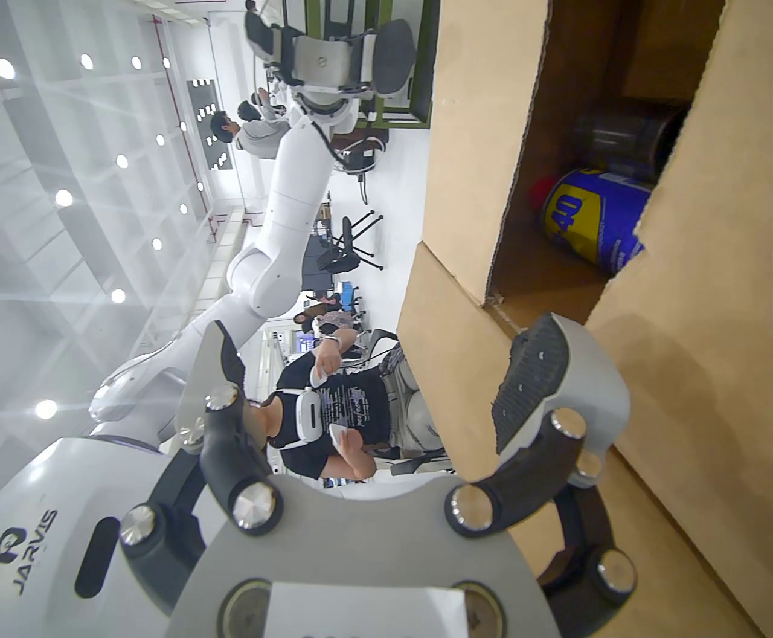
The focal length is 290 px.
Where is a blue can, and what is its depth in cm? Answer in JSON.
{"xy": [592, 213], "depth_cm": 18.2}
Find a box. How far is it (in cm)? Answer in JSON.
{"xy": [685, 319], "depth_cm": 8.1}
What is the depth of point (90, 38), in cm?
369.3
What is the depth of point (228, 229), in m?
6.138
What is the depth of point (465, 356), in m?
0.204
